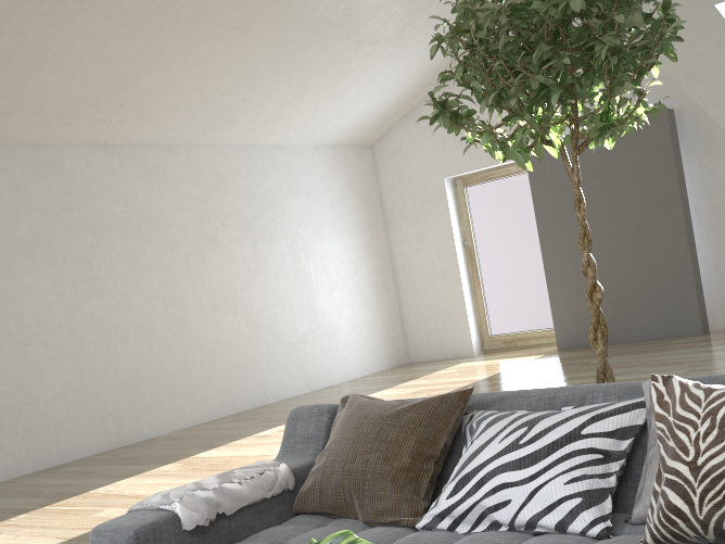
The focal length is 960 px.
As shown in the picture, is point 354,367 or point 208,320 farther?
point 354,367

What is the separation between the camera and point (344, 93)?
1047cm

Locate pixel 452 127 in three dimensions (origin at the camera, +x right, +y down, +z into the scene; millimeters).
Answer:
(270, -434, 2940)

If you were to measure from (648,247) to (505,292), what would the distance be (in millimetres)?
2124

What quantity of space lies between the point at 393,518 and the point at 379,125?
31.2ft

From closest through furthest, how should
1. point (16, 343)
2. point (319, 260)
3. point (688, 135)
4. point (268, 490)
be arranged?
1. point (268, 490)
2. point (16, 343)
3. point (688, 135)
4. point (319, 260)

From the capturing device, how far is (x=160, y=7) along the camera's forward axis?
7561 millimetres

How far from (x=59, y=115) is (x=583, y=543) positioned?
7.17 meters

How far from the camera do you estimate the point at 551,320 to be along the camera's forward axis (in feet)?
36.3

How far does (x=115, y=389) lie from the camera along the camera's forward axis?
8730 mm

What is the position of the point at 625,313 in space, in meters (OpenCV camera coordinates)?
(2.72, 0.43, 9.93)

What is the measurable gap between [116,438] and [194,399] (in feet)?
3.25

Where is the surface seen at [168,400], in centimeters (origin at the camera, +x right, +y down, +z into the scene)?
(-186, 123, 917)

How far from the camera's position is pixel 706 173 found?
961 centimetres

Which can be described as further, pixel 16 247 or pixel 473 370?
pixel 473 370

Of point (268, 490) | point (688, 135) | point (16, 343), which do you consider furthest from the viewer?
point (688, 135)

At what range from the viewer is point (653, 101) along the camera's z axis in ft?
32.4

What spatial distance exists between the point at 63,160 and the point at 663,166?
570cm

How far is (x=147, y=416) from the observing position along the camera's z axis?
8950 mm

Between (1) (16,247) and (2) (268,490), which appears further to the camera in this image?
(1) (16,247)

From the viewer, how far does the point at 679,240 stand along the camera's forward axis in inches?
374

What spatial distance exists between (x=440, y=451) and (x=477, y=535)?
0.34 metres

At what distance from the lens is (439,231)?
11.7m
